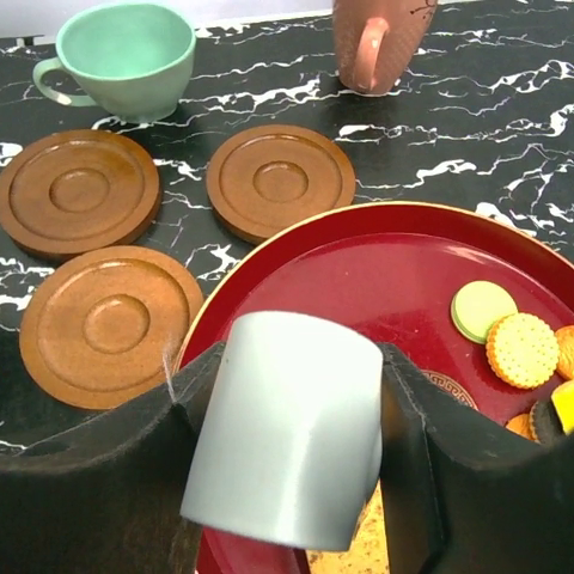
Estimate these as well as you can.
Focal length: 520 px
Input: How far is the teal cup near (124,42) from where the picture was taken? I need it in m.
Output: 0.397
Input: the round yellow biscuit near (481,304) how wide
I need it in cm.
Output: 3.1
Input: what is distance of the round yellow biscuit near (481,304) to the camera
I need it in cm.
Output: 34.8
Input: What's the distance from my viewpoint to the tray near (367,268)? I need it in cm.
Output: 36.1
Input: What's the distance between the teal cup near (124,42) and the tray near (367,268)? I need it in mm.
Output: 257
